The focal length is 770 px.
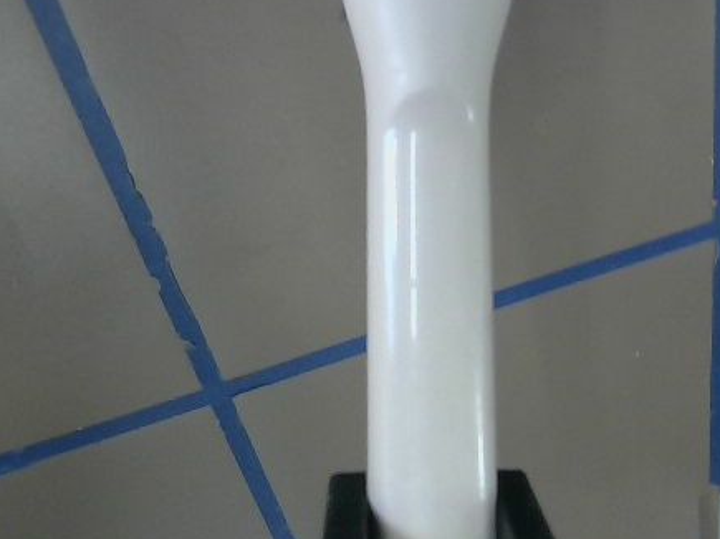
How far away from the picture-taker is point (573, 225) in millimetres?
336

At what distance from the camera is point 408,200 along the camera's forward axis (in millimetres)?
145

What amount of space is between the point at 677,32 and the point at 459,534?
23.7 centimetres

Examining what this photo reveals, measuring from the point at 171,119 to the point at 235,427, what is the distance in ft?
0.494

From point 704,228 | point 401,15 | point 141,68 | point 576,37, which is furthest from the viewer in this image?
point 704,228

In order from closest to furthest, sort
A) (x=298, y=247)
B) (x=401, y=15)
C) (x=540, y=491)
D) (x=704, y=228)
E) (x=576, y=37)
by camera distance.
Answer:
(x=401, y=15)
(x=576, y=37)
(x=298, y=247)
(x=704, y=228)
(x=540, y=491)

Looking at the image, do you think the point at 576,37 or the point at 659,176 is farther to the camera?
the point at 659,176

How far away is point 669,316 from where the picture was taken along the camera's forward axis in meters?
0.376

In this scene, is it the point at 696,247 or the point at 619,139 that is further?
the point at 696,247

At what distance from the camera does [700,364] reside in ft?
1.304

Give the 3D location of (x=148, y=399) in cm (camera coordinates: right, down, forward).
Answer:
(-9.2, 5.7, 33.9)

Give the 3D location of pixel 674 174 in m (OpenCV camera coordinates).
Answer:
(0.139, -0.042, 0.333)

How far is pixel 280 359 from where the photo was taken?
1.123 ft

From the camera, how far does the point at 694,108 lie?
0.318 m

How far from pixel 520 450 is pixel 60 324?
234 millimetres

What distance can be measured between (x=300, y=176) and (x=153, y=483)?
0.553 ft

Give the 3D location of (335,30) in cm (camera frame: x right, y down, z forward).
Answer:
(-0.9, -8.6, 27.2)

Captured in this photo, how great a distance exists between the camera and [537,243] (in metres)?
0.337

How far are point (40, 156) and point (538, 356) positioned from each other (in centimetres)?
23.8

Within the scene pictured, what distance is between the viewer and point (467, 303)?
14.6cm

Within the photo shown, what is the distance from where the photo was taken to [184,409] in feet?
1.135

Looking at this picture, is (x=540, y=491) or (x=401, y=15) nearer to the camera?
(x=401, y=15)

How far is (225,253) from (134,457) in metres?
0.113
